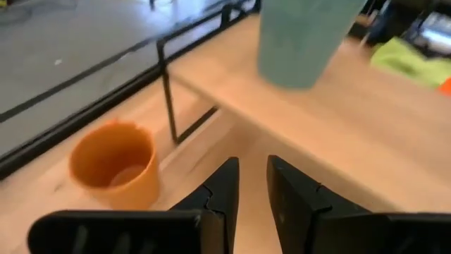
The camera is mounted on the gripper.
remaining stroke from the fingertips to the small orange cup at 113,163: 0.168m
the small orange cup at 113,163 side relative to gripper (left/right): Left
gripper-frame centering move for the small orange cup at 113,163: Left 0.161m, down 0.089m
